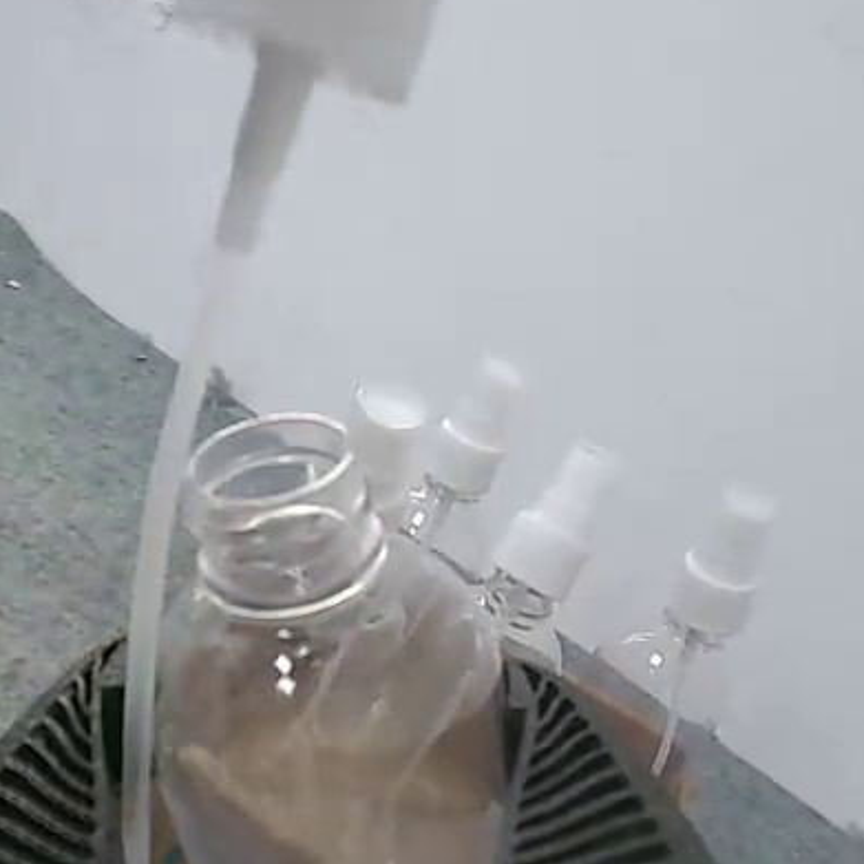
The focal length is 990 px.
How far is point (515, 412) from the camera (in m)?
0.593
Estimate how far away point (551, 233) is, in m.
0.556
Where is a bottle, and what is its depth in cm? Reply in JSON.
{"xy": [542, 551], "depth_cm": 28.8}
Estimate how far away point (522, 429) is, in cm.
59.4
